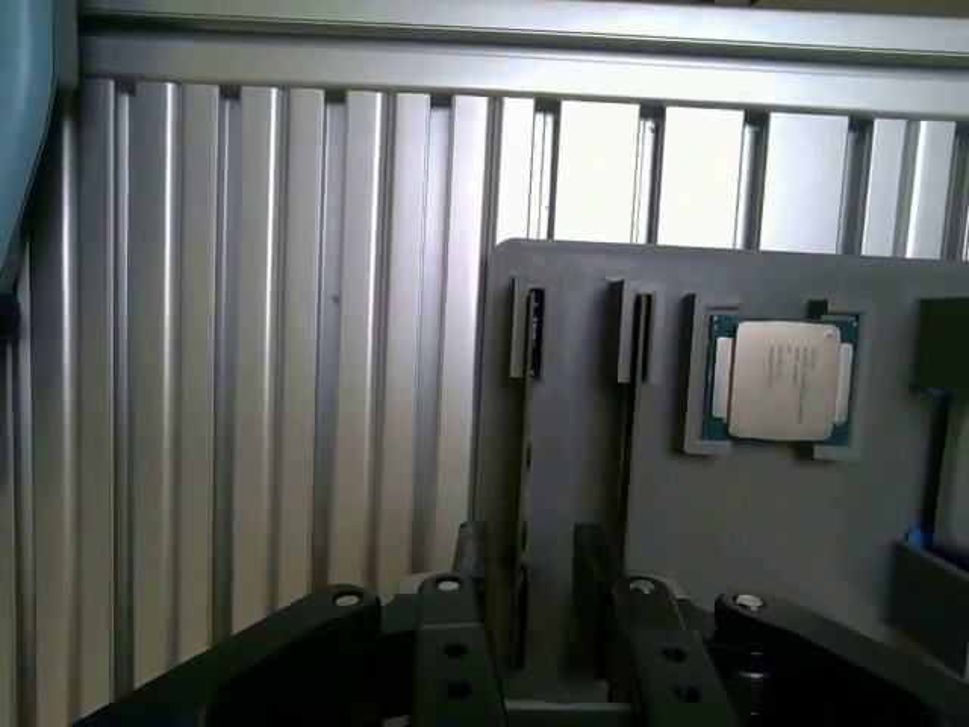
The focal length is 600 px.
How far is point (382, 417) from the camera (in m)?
0.23
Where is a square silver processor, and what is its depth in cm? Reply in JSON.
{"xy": [785, 371], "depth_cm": 20.9}
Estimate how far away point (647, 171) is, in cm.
22.7
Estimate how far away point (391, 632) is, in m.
0.10
